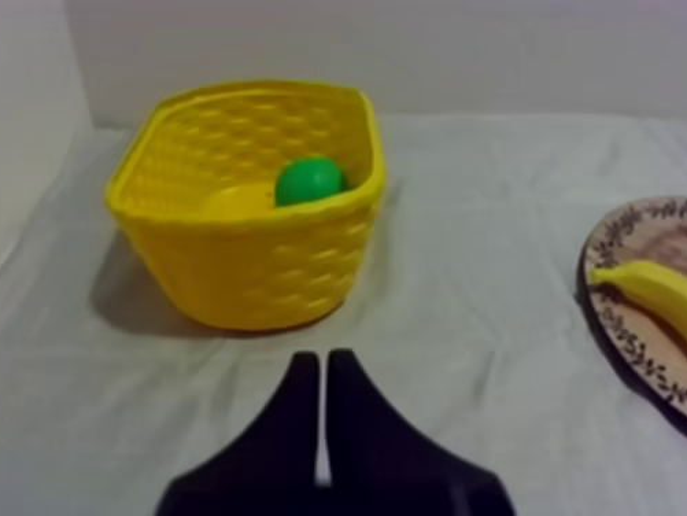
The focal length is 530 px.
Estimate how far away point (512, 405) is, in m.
0.321
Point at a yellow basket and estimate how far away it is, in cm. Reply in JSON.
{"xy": [244, 247], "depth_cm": 32.1}
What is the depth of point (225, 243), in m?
0.318
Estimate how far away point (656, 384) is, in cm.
30.3
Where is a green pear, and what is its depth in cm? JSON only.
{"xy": [309, 180], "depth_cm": 43.9}
